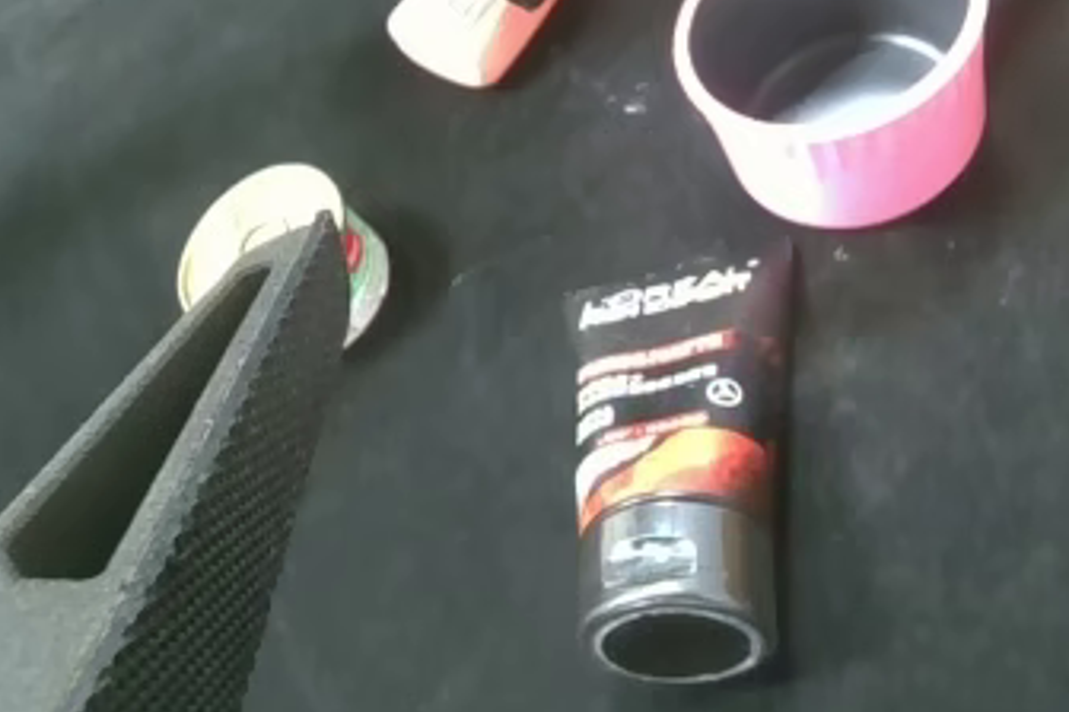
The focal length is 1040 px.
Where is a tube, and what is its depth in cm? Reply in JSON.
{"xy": [685, 328], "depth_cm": 30.0}
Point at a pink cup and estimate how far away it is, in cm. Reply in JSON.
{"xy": [831, 14], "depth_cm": 34.4}
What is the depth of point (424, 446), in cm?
33.6
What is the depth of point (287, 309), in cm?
10.5
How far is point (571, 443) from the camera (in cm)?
31.8
